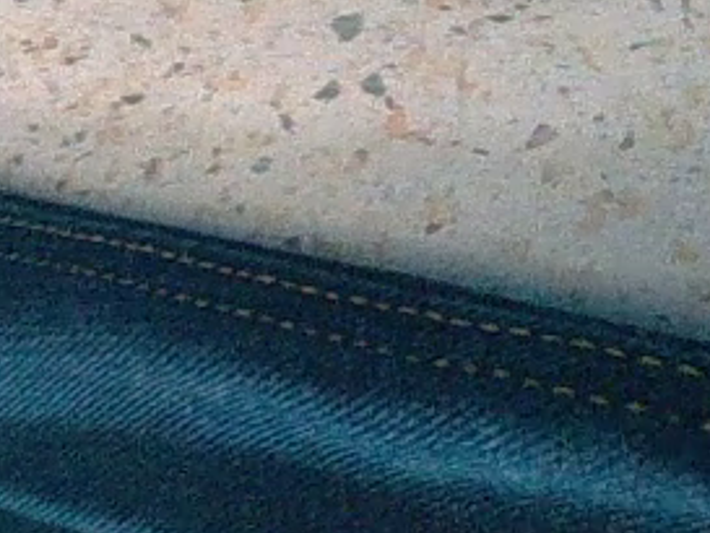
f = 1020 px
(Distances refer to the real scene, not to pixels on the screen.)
Operator: what is distance between the spot at pixel (x=131, y=27) and the spot at pixel (x=386, y=232)
Robot: 5.2 cm
Operator: Work out how far the spot at pixel (x=378, y=157) is from the camera's viewpoint.
Robot: 13.5 cm
Operator: Report the depth value at the spot at pixel (x=386, y=232).
Robot: 13.5 cm
Operator: Distance from camera: which is greater, the spot at pixel (x=131, y=27) or the spot at pixel (x=664, y=302)?
Robot: The spot at pixel (x=131, y=27)
Operator: Answer this for the image: the spot at pixel (x=555, y=256) closer to the camera than the spot at pixel (x=209, y=141)? (Y/N)
Robot: Y
Operator: distance from camera to the spot at pixel (x=206, y=344)?
Robot: 13.5 cm
Operator: Between the spot at pixel (x=209, y=141) and the spot at pixel (x=206, y=344), how far is it?
Robot: 3.1 cm
Operator: What is the distance between the spot at pixel (x=664, y=302) and the spot at pixel (x=378, y=157), measured point to point?
Robot: 3.9 cm
